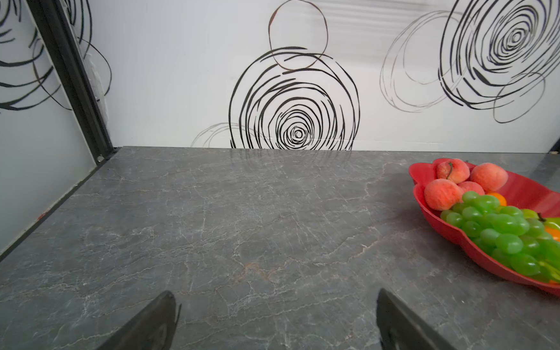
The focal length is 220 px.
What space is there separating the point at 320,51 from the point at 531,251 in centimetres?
42.8

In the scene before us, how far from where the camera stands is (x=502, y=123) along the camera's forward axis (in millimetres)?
578

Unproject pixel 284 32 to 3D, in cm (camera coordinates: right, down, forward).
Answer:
(0.9, -26.6, 43.4)

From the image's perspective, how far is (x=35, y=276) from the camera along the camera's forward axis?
0.216 metres

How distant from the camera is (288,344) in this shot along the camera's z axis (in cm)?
18.7

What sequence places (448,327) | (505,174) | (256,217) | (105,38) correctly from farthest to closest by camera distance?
(105,38), (505,174), (256,217), (448,327)

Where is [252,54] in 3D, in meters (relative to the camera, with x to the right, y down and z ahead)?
(-0.056, -0.232, 0.445)

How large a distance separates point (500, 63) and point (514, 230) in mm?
488

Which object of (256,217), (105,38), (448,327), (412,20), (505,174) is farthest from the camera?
(412,20)

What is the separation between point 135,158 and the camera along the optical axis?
1.348 ft

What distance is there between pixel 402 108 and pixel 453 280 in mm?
402

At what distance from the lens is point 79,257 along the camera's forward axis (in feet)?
0.776

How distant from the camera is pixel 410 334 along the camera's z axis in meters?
0.070

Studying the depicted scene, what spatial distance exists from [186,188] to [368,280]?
0.950 feet

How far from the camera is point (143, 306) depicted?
0.202m

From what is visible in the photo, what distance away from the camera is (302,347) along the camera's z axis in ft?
0.610

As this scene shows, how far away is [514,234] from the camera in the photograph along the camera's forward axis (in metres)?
0.226

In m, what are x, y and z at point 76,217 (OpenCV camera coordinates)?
(-0.273, 0.053, 0.284)

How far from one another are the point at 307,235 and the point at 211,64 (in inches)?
14.70

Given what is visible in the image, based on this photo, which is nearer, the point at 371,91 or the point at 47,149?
the point at 47,149

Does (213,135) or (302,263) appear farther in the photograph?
(213,135)

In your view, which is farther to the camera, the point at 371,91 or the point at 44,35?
the point at 371,91

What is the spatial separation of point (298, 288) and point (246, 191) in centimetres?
17.3
